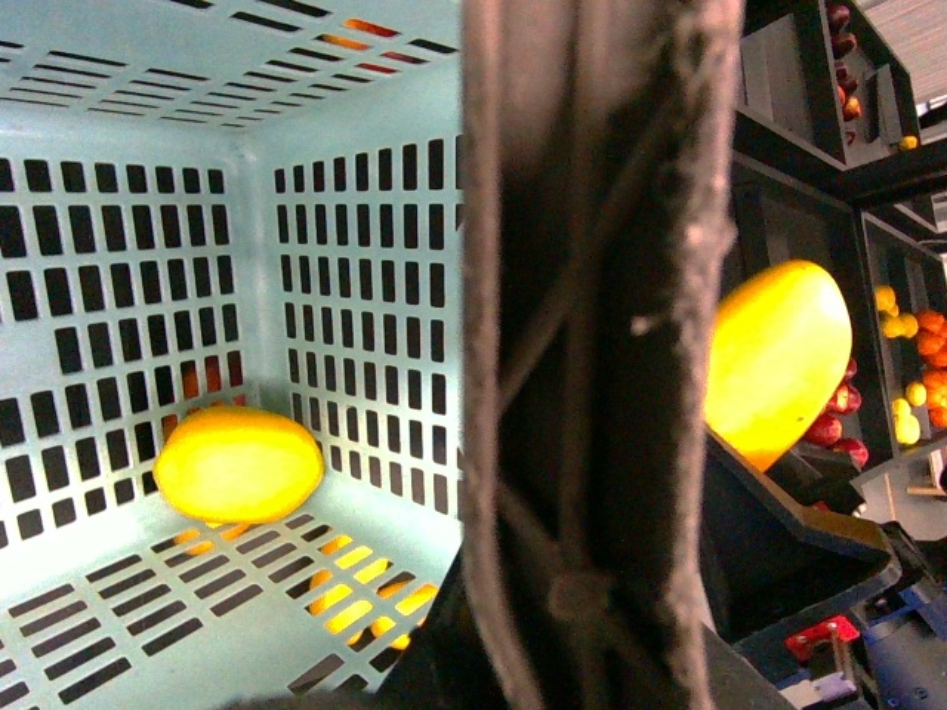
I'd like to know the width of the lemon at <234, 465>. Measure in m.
about 0.059m

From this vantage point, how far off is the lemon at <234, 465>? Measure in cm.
about 29.7cm

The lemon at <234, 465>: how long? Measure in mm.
about 83mm

